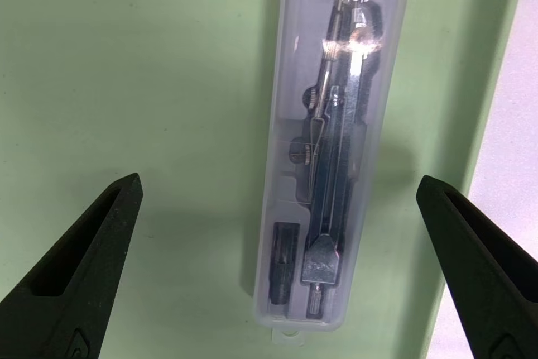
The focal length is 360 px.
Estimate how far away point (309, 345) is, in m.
0.162
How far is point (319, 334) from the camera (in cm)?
16.0
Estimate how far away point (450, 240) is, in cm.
9.7
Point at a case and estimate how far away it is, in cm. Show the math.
Location: (316, 195)
Edge pixels: (267, 164), (372, 173)
Size in the image = √((372 - 267)² + (173 - 164)²) = 105 px
Real size ≈ 3.8 cm
Depth = focal length · real size / size in the image = 360 · 3.8 / 105 = 13.0 cm
